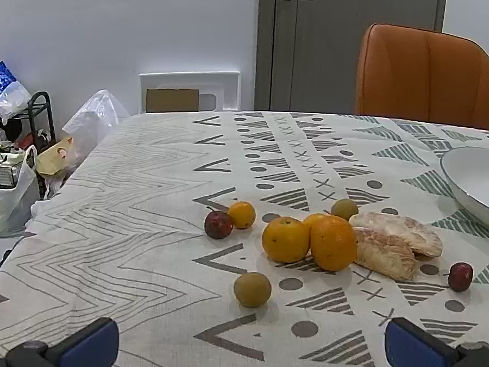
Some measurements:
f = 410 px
The real width of the small orange at (286, 236) is roughly 3.7cm.
From the image, the width of the brown-green round fruit at (252, 290) is estimated at 2.6cm.
In this image, the depth of the brown-green round fruit at (252, 290) is roughly 27.7cm.
A string stretched from the brown-green round fruit at (252, 290) to the small red fruit at (461, 273) would measure 17.0cm.
